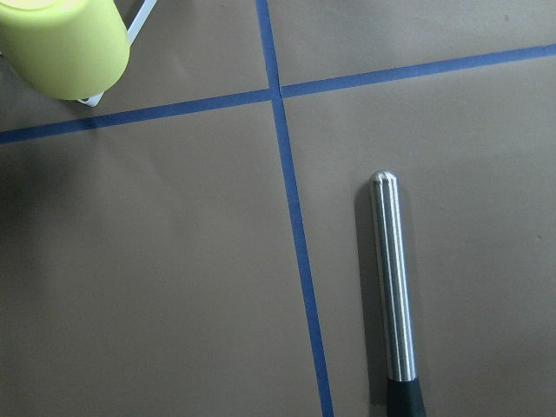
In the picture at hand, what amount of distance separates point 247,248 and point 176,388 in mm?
136

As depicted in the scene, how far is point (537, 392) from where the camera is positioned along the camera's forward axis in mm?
356

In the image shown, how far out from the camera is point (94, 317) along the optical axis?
0.345 metres

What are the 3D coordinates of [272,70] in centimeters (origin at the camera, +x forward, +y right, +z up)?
(34.0, -0.5, 11.8)

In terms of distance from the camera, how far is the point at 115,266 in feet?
1.129

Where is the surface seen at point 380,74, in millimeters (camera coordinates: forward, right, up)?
(342, 86, 116)

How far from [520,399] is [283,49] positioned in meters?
0.370

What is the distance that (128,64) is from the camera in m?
0.338

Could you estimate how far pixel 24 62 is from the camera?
212mm

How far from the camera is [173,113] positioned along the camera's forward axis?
0.340m

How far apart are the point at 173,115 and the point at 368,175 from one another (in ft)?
0.569

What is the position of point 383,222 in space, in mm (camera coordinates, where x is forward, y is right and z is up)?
(332, 86, -10)

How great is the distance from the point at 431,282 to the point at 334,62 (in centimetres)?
20.7

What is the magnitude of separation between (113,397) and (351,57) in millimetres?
355

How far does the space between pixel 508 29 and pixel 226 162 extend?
10.46 inches

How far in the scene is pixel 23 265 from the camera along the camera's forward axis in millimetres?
342

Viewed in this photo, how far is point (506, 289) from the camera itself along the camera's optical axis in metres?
0.352

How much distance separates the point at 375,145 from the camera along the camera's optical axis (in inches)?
13.57
